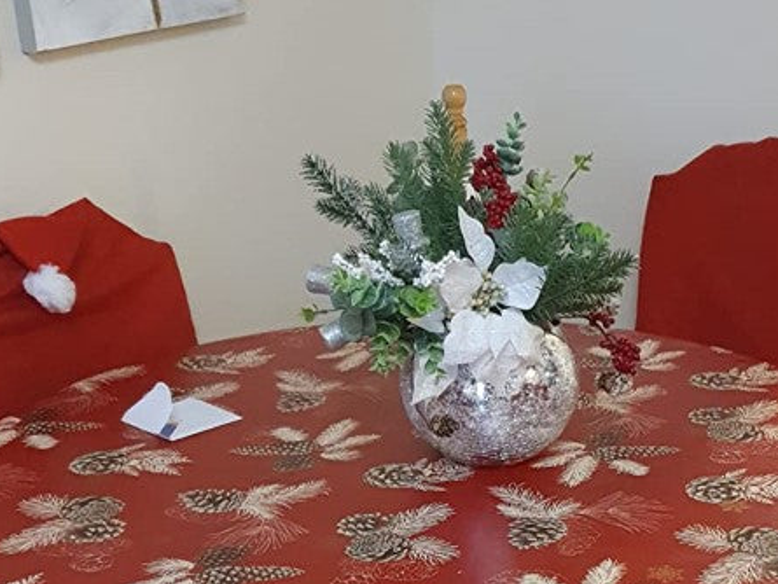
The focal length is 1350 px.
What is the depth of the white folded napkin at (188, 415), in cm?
175.4
